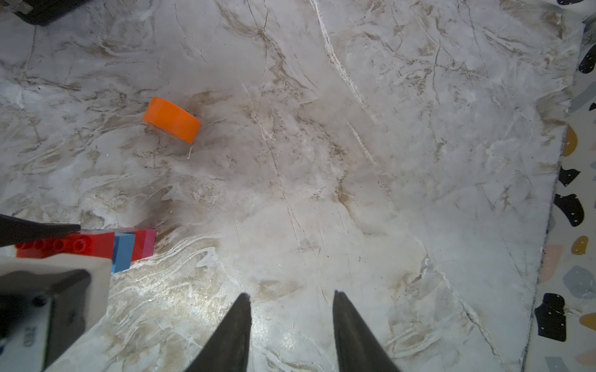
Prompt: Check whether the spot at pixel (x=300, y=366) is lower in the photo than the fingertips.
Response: Yes

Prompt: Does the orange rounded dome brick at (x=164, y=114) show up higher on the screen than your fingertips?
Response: Yes

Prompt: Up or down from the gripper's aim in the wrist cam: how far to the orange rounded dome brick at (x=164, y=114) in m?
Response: 0.045 m up

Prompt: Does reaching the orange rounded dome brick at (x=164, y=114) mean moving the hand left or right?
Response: Left

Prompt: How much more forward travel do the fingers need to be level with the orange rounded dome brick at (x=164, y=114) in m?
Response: About 0.199 m

